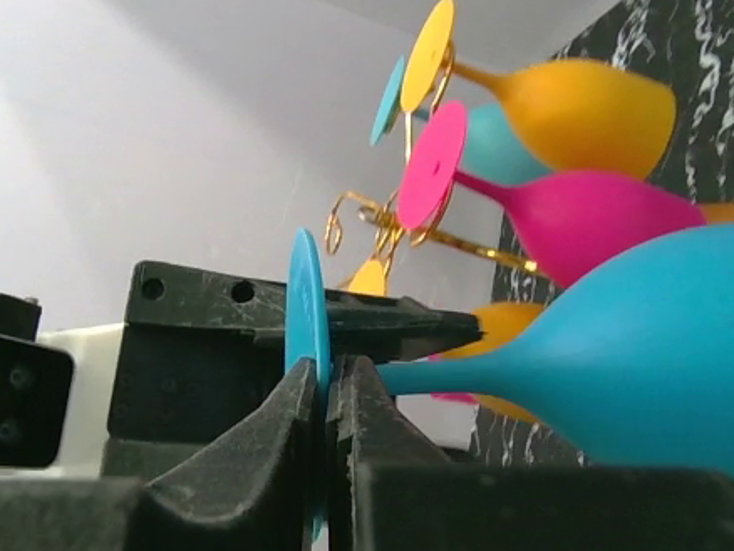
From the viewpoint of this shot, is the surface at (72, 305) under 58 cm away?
No.
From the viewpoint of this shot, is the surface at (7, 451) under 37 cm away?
Yes.
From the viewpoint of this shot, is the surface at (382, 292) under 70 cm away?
Yes.
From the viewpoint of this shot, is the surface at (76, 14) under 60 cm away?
No.
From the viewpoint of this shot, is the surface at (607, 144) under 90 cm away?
Yes.
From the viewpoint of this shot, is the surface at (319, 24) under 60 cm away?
No.
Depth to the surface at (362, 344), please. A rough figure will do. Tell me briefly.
The surface at (362, 344) lies at roughly 21 cm from the camera.
